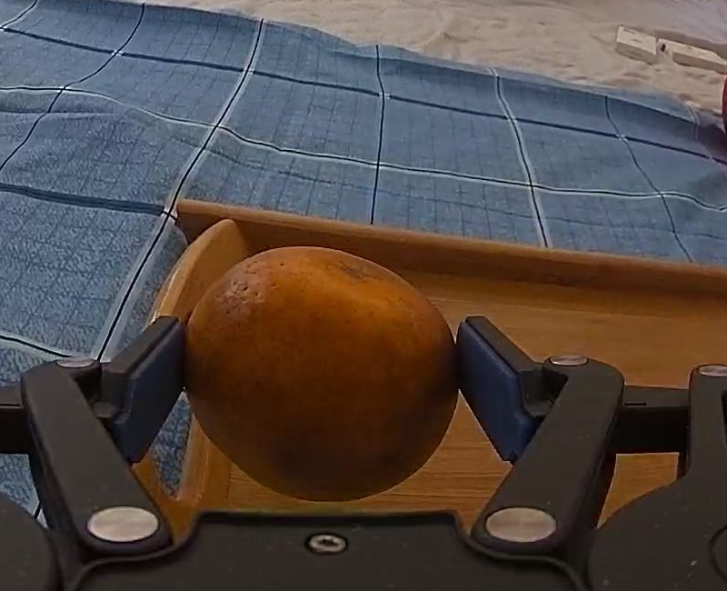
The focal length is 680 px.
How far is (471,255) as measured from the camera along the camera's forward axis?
33.4cm

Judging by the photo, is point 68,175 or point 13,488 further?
point 68,175

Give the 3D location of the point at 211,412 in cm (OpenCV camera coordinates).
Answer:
(-3.1, 2.5, 13.6)

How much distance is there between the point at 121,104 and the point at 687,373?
361mm

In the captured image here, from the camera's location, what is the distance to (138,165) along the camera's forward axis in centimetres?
35.0

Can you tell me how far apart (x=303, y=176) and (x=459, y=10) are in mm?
526

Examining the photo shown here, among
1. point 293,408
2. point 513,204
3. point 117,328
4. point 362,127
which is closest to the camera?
point 293,408

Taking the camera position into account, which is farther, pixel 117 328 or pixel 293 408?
pixel 117 328

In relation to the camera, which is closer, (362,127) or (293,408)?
(293,408)

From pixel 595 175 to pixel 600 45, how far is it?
43.9cm

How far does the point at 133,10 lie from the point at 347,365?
50.9 centimetres

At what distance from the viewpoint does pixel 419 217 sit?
1.273 ft

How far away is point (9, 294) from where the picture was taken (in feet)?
0.877

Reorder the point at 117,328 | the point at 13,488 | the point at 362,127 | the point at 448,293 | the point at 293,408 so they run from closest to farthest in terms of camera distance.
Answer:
the point at 293,408, the point at 13,488, the point at 117,328, the point at 448,293, the point at 362,127

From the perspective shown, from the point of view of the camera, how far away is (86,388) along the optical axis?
0.101m

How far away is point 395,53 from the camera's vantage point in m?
0.552

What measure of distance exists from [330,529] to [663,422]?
2.28 inches

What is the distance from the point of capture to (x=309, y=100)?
1.554 ft

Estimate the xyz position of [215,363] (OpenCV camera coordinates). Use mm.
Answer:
(-29, 14, 133)

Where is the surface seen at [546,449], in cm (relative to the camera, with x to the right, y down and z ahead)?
(2.3, 2.0, 8.1)

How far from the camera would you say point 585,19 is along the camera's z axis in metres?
0.901

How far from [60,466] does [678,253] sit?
41.7 cm

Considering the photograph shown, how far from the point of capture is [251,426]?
131 mm
